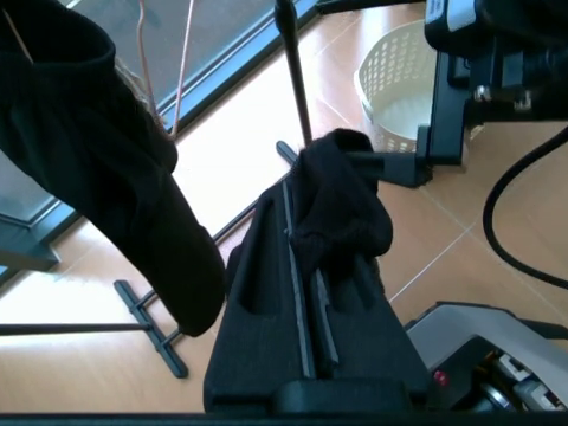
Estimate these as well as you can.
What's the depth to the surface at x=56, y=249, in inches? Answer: 55.4 inches.
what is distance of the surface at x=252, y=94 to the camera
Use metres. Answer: 1.475 metres.
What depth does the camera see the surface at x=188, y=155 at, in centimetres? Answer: 143.7 centimetres.
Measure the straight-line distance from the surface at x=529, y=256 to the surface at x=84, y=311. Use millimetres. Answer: 1479 millimetres.
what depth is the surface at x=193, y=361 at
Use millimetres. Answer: 1261 millimetres.
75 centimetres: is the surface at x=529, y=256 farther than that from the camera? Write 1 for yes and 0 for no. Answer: 1
